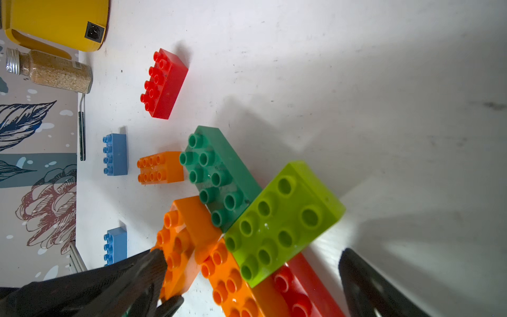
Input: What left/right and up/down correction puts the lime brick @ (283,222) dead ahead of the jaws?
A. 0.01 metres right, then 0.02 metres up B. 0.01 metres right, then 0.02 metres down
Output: A. 0.01 metres right, then 0.02 metres up
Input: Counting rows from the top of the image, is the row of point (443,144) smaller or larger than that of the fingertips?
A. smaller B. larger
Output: A. smaller
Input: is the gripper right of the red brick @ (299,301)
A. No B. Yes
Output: A. No
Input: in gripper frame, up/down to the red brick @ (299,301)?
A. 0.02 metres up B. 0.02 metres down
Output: B. 0.02 metres down
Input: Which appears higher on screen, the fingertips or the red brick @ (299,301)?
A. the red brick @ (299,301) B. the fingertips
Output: B. the fingertips
